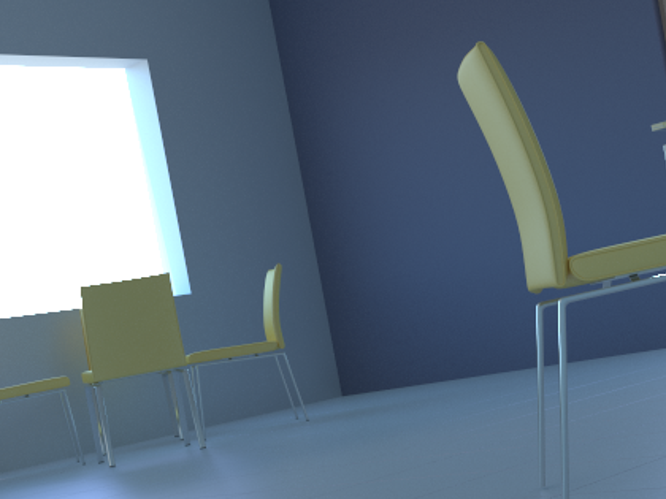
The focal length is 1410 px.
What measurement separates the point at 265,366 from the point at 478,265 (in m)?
1.34

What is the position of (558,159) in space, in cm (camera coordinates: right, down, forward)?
(113, -45, 704)

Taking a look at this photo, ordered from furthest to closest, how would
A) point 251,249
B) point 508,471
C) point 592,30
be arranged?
point 251,249 → point 592,30 → point 508,471

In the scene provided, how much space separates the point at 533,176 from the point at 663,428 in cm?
113

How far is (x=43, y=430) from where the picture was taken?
6785 millimetres

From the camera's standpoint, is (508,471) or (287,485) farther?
(287,485)

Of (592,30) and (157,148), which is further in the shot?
(157,148)

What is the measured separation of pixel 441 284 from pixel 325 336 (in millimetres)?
922

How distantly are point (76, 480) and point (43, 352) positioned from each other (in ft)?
6.53

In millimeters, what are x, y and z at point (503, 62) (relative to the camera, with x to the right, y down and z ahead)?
(873, -953, 7229)

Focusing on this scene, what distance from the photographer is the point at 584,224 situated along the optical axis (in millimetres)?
6953

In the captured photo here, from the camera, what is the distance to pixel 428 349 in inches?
304

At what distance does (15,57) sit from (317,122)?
182cm

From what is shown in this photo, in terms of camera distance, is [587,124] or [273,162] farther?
[273,162]

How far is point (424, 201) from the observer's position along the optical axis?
7.67 metres

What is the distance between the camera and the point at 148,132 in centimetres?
770

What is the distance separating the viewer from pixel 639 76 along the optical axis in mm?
6676

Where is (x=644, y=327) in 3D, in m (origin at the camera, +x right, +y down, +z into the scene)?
(1.52, 0.38, 6.75)

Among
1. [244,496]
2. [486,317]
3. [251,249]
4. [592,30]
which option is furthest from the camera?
[251,249]

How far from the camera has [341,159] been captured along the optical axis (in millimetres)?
8070

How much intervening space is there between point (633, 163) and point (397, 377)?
196cm

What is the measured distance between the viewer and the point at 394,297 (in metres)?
7.88

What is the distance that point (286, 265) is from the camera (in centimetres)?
810
